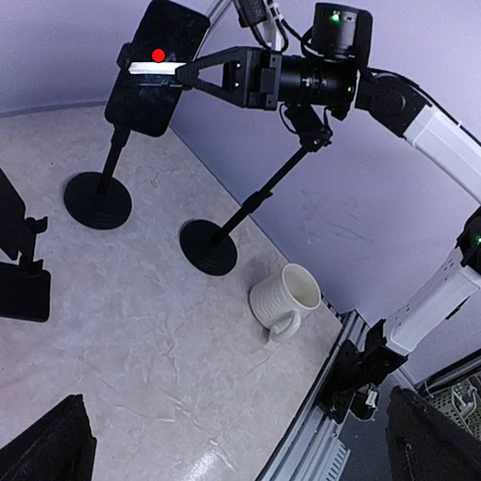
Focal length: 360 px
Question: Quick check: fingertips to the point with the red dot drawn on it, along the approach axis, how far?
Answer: Approx. 31.7 cm

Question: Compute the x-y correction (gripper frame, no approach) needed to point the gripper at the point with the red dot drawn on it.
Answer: Left 7.8 cm, then up 11.6 cm

